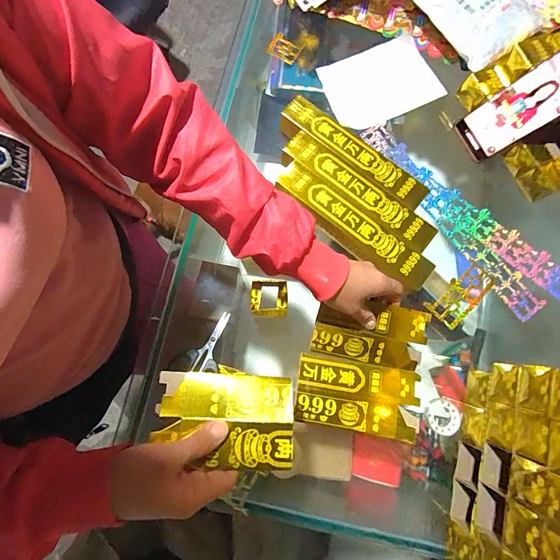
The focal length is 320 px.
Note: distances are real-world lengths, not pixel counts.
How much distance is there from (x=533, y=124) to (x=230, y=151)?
412 mm

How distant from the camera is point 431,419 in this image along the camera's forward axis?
42.6 cm

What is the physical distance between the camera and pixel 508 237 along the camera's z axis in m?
0.464

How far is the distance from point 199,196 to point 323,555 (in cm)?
117.4

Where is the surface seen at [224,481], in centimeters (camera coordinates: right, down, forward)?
(-5.1, 17.9, 30.3)

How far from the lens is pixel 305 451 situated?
1.695 feet

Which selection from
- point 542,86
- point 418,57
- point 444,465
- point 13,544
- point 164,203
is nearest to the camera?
point 13,544

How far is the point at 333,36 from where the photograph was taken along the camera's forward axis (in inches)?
24.33

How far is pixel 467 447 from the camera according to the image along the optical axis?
0.419m

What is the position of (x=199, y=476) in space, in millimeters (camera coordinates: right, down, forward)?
(-72, 172, 298)

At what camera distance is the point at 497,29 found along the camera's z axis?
482 mm

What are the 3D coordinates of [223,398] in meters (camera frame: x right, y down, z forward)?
(-0.057, 0.115, 0.326)

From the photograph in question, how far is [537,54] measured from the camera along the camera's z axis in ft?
1.364

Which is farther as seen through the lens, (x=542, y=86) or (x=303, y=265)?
(x=542, y=86)

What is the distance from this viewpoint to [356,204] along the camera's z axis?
16.83 inches

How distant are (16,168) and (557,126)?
0.577 meters

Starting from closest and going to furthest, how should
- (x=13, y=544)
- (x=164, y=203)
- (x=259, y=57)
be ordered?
(x=13, y=544) < (x=259, y=57) < (x=164, y=203)

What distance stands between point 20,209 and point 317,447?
49.7 centimetres

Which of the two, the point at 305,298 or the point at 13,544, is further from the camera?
the point at 305,298

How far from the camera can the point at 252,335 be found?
0.670 metres

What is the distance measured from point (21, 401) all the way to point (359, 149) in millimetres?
488

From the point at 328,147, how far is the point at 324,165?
30mm

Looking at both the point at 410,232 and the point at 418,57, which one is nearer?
the point at 410,232
